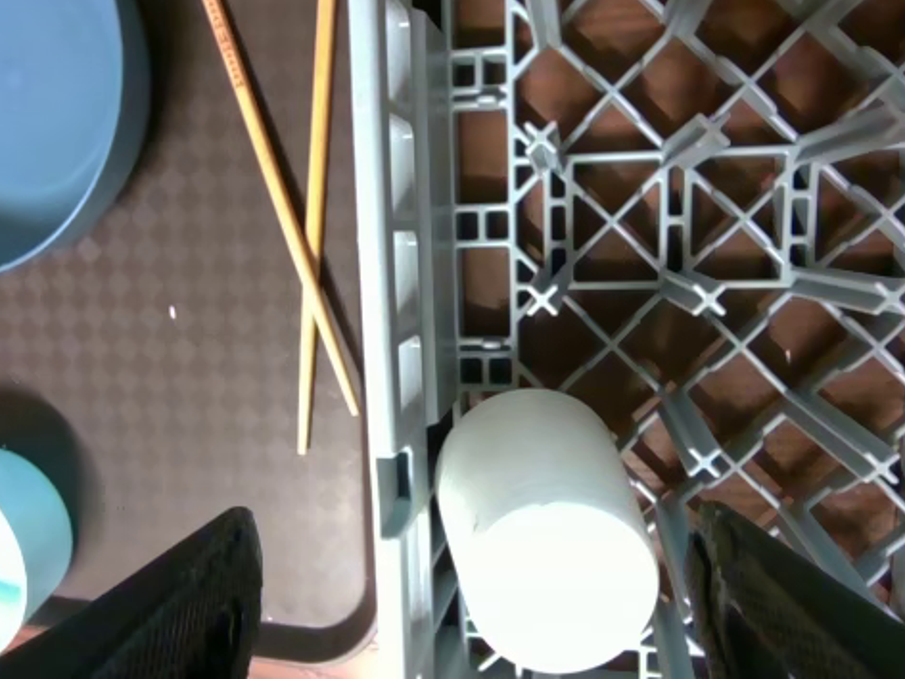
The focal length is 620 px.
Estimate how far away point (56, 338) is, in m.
0.345
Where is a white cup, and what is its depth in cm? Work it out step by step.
Position in the image: (539, 513)
Edges: (454, 559), (636, 504)
Size in the image = sqrt((636 - 454)**2 + (559 - 504)**2) = 190 px
Real size ~ 5.8 cm
Distance = focal length * real size / size in the image = 620 * 5.8 / 190 = 18.9 cm
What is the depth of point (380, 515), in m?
0.218
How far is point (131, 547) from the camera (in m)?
0.358
